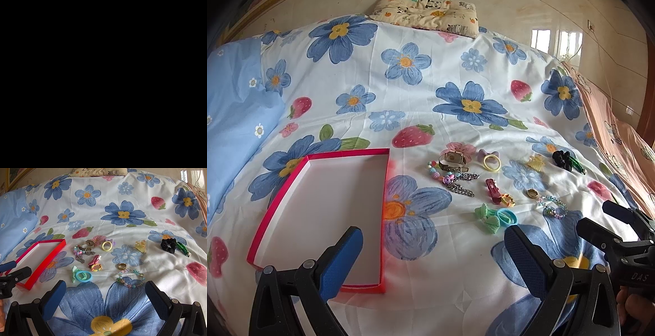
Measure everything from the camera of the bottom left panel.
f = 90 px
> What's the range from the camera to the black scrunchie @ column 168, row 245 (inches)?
about 11.1 inches
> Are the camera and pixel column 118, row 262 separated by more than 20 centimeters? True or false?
true
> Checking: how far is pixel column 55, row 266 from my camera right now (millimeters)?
about 291 millimeters
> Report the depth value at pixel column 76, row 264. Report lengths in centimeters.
about 28.1 centimeters
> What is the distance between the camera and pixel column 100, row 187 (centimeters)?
about 54.8 centimeters
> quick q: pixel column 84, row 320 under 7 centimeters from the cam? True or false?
false
